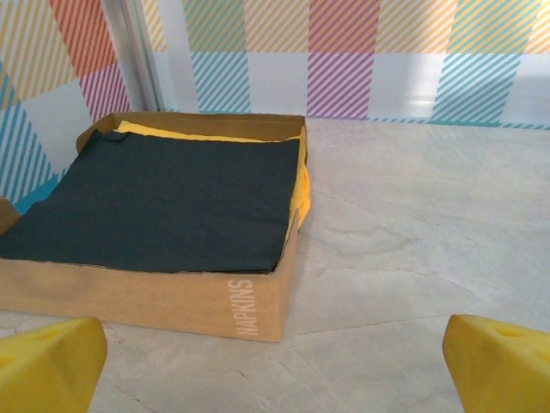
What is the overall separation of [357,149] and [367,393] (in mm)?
277

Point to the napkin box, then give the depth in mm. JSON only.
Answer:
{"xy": [172, 292], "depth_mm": 177}

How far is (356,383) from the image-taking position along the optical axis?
0.175 m

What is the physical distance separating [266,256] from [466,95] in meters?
0.398

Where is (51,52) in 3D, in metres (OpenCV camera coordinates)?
(-0.247, -0.174, 0.377)

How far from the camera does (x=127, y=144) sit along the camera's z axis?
1.074 feet

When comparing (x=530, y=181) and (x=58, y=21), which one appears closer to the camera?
(x=530, y=181)

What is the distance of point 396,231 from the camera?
27.0 cm

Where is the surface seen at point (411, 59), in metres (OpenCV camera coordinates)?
(0.184, -0.192, 0.436)

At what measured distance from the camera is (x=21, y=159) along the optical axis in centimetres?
35.6

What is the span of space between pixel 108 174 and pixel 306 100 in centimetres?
31.0

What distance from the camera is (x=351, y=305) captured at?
21.5 centimetres

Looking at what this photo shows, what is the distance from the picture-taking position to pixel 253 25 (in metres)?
0.455

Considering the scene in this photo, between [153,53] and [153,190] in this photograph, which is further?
[153,53]

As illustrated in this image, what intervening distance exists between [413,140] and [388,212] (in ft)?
0.508

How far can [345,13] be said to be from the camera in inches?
16.67

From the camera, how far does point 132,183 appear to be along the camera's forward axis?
279 millimetres

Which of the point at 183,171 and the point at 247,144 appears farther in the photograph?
the point at 247,144
